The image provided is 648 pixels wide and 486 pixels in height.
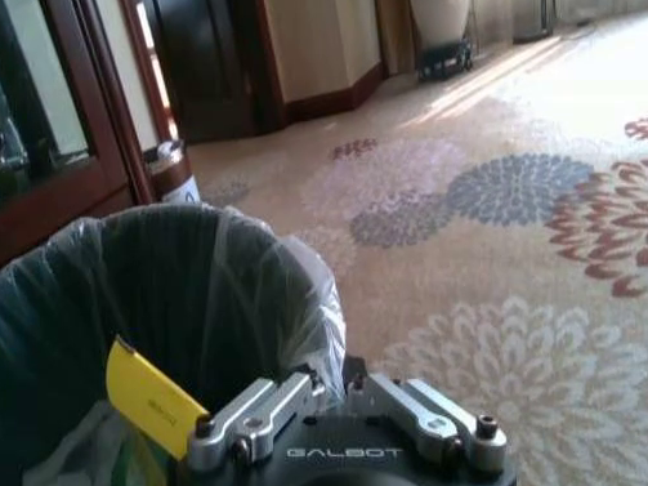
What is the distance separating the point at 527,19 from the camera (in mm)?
2613

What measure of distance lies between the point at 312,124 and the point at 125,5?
3.486ft

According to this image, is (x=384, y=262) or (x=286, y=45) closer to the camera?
(x=384, y=262)

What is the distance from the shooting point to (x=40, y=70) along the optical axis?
792 mm

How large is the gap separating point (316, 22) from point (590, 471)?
80.61 inches

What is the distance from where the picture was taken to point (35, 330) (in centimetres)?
23.1

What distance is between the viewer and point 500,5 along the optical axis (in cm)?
266.0

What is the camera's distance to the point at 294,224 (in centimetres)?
128.5

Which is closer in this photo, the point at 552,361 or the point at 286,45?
the point at 552,361

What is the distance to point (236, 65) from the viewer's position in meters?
2.284

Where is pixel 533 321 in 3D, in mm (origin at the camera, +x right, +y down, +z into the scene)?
(354, 99, 720)

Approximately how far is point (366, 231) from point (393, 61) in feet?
6.024

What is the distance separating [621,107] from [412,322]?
1.029 m

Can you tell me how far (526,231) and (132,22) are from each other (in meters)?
1.384

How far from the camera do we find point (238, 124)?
2430 mm

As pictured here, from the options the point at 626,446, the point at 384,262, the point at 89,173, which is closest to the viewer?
the point at 626,446

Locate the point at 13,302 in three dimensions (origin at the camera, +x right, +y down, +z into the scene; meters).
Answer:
(-0.178, 0.025, 0.232)

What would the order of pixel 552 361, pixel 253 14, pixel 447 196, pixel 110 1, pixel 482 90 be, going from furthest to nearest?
pixel 253 14 > pixel 482 90 > pixel 110 1 > pixel 447 196 > pixel 552 361

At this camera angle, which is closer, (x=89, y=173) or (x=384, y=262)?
(x=89, y=173)

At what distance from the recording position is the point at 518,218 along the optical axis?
98.6cm

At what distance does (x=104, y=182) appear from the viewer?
34.08 inches

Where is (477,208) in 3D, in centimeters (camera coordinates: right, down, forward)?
(38.8, -6.7, 107.5)

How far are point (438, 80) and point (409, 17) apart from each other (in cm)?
51.5
